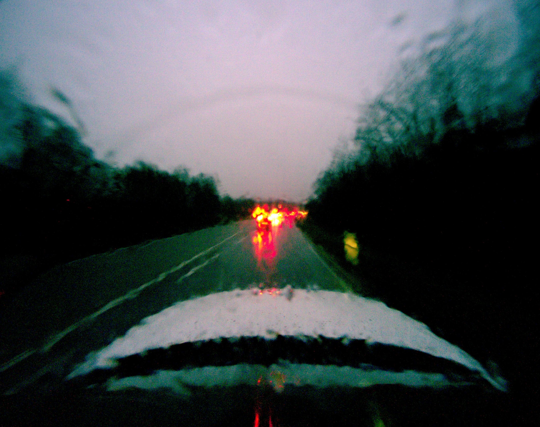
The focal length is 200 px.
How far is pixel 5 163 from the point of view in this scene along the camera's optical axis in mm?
12747

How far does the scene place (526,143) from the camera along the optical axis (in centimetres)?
1245

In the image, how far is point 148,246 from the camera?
31.3 ft

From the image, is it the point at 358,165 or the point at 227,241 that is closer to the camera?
the point at 227,241

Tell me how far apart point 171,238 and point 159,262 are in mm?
7010

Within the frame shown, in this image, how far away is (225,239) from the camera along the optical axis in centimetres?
1215

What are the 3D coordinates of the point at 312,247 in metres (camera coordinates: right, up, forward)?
(1.74, -1.57, 9.12)

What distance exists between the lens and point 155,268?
227 inches

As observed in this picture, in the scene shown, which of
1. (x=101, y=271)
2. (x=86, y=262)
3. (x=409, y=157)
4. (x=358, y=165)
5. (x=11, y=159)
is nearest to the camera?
(x=101, y=271)

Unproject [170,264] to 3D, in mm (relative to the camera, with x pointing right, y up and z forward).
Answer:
(-3192, -1593, 6215)

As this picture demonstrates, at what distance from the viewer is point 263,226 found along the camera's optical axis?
69.0 ft

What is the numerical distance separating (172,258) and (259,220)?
1403cm

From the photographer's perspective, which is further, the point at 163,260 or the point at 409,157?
the point at 409,157

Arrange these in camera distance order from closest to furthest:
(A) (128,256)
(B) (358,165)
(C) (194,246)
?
(A) (128,256)
(C) (194,246)
(B) (358,165)

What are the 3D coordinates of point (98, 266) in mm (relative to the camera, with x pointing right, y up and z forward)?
(-5198, -1571, 5986)

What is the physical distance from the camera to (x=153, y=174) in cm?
2245

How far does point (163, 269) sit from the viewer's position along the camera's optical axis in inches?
226

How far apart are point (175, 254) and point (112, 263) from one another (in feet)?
6.42

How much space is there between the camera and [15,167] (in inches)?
506

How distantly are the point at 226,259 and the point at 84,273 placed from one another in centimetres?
374

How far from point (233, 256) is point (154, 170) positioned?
66.9 feet

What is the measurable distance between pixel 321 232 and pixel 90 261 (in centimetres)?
1334
